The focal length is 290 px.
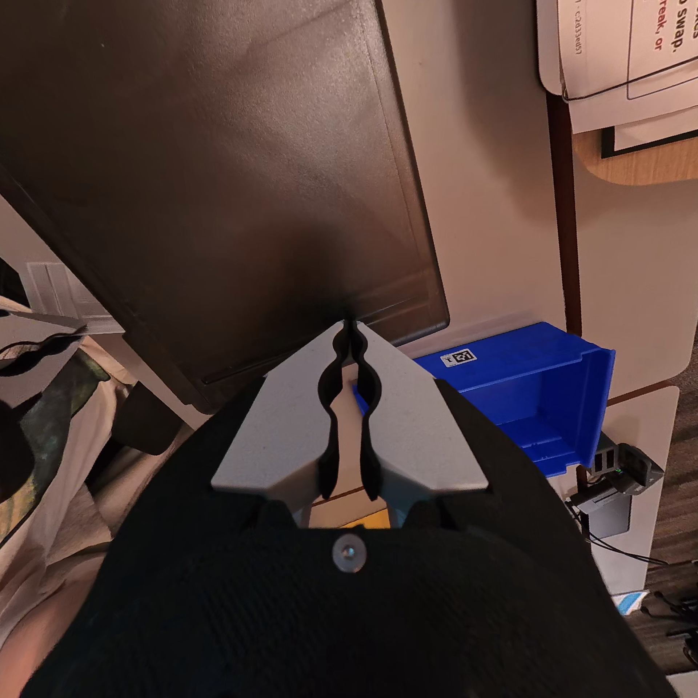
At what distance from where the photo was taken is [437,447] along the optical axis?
7.2 centimetres

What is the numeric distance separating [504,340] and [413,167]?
13.31 inches

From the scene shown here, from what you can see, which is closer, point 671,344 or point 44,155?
point 44,155

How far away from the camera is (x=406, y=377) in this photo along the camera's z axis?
95 millimetres

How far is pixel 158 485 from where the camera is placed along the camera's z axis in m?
0.064

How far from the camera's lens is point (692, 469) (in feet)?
6.269

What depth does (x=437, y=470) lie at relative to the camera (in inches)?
2.64

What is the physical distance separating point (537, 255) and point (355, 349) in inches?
13.70

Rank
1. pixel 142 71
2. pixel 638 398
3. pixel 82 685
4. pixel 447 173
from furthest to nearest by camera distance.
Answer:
pixel 638 398 > pixel 447 173 > pixel 142 71 > pixel 82 685

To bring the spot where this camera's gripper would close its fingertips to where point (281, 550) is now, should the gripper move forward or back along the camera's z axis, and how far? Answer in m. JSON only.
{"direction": "back", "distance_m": 0.103}

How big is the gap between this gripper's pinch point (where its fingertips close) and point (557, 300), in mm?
374

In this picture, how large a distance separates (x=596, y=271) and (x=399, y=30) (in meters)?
0.349

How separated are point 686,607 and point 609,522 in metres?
4.269

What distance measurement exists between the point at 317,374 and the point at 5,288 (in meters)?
0.518

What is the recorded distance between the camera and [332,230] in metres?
0.131

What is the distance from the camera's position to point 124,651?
40mm

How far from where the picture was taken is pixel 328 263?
13.8 cm

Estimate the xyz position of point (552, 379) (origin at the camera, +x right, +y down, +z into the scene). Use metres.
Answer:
(0.303, 0.046, 0.436)

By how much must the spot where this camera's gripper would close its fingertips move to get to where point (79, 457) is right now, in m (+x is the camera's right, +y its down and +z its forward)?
(-0.416, 0.183, 0.300)

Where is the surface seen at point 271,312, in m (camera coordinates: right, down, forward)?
(-0.039, -0.018, 0.148)

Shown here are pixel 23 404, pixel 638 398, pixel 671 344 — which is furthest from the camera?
pixel 638 398

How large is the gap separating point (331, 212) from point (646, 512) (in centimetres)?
105.2

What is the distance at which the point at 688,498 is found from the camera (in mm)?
2102

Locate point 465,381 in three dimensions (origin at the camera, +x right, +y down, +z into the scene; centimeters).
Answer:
(13.8, 3.8, 34.5)

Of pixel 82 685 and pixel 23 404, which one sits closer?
pixel 82 685

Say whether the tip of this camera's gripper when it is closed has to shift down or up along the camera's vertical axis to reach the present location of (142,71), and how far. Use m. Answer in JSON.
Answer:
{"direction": "up", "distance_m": 0.080}

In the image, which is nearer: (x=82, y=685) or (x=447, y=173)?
(x=82, y=685)
